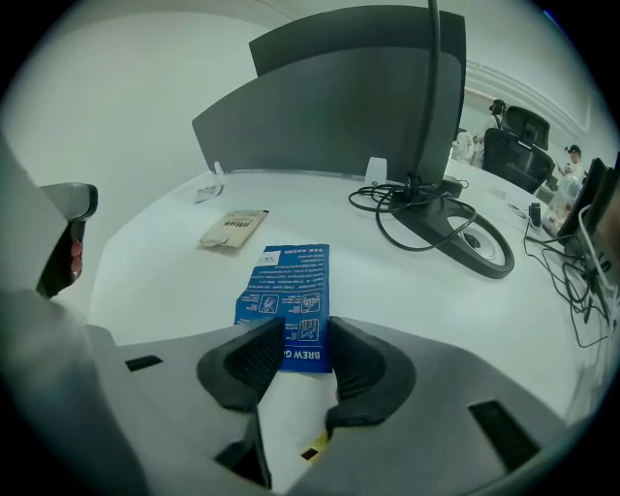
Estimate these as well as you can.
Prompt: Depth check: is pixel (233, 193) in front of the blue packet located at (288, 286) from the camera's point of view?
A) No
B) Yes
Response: A)

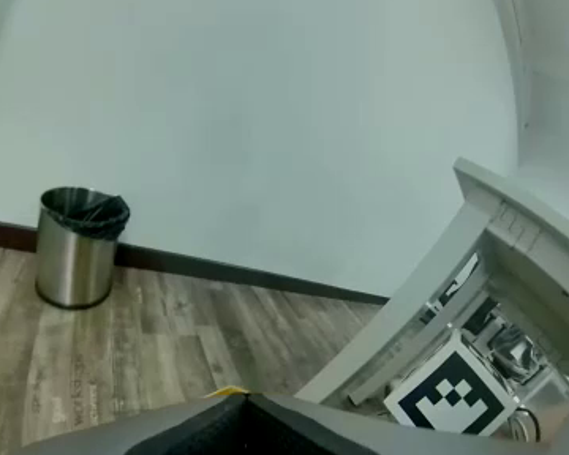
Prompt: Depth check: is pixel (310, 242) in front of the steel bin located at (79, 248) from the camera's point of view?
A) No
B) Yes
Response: A)

